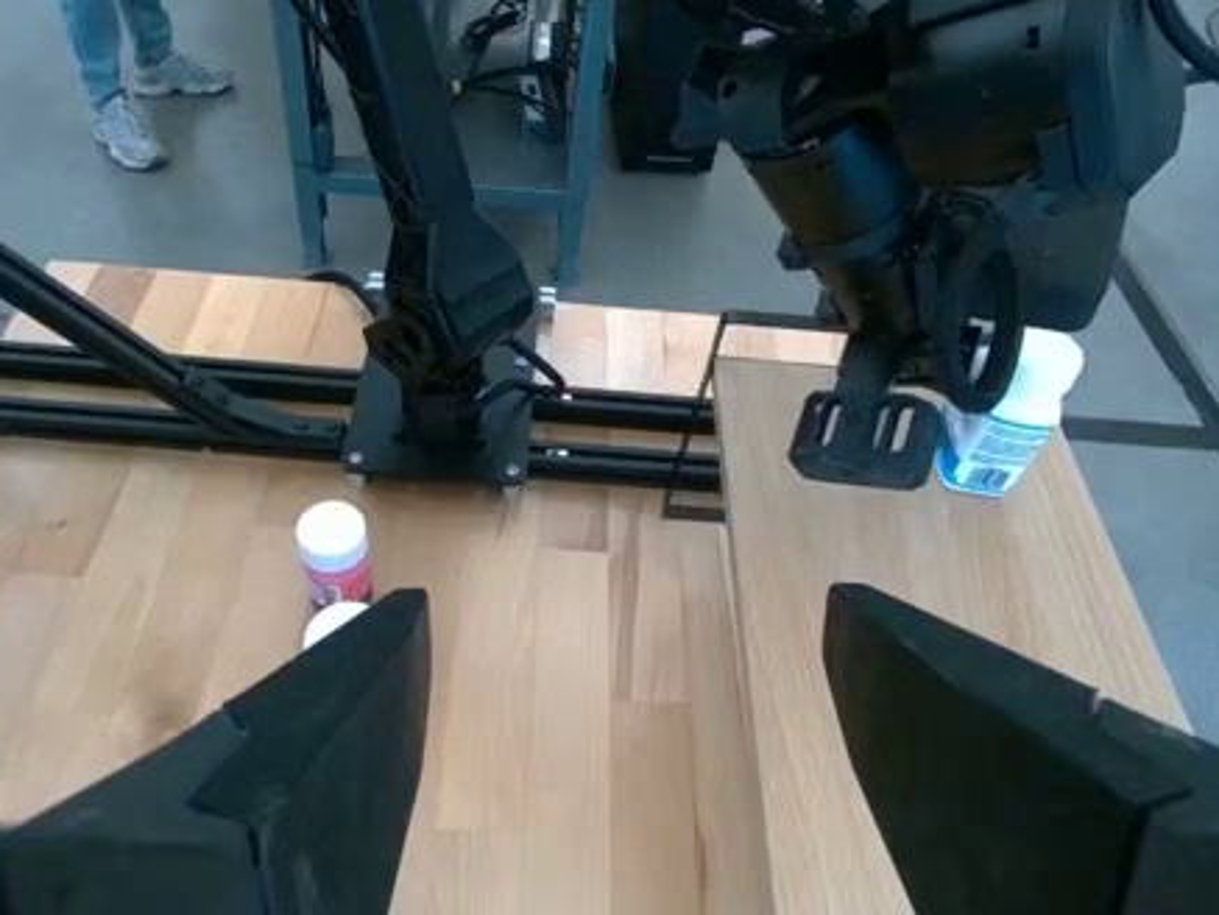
### Is a small leftward camera yaw a good way to centre the white cap at pixel (330, 523)?
Yes.

### Suppose you trimmed away the left half of the picture. Would most of the white cap at pixel (330, 523) remain?
No.

